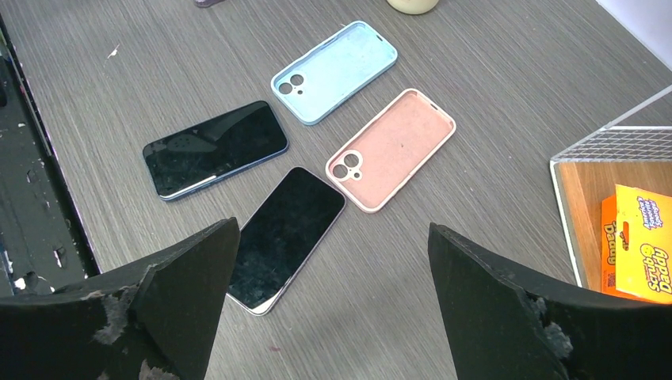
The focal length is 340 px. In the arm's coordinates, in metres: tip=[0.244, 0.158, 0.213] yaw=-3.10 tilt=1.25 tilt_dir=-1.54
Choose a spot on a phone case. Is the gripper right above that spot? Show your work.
Phone case: at (322, 78)
Where the gripper would land: (323, 282)
Gap right in the image ≈ -0.007 m
Gap up in the image ≈ 0.236 m
Image right, in the arm's axes = (cos(yaw), sin(yaw)) = (cos(-3.10), sin(-3.10)) = (-0.999, -0.042)
Image up, in the arm's axes = (-sin(yaw), cos(yaw)) = (0.042, -0.999)
Move = gap right × image right + gap up × image up = -0.007 × (-0.999, -0.042) + 0.236 × (0.042, -0.999) = (0.017, -0.235) m
Goal = tip + move = (0.244, 0.158) + (0.017, -0.235) = (0.261, -0.077) m
Length of the move = √(0.017² + (-0.235)²) = 0.236 m
Lined up (within 0.02 m)? 0.236 ≥ 0.02, so no
